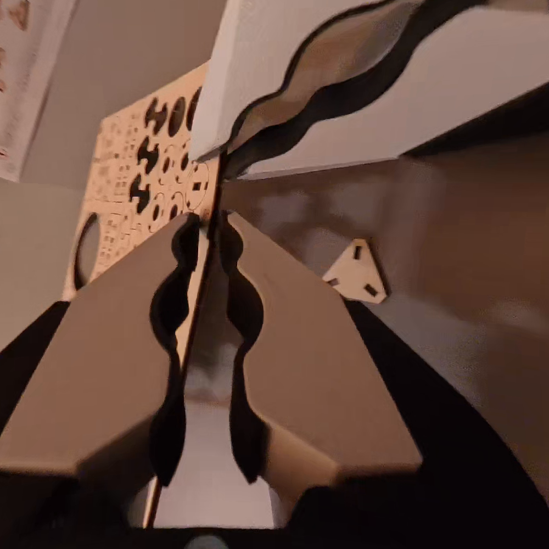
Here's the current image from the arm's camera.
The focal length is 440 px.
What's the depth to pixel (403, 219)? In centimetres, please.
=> 20 centimetres or so.
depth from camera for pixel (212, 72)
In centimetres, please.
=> It's roughly 12 centimetres from the lens.
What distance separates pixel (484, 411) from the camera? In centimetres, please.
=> It's 18 centimetres away.
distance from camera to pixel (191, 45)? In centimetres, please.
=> It's roughly 26 centimetres from the lens.
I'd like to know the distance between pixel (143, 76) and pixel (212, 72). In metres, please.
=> Best guess: 0.18 metres.
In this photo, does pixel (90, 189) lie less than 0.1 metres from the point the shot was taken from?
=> No
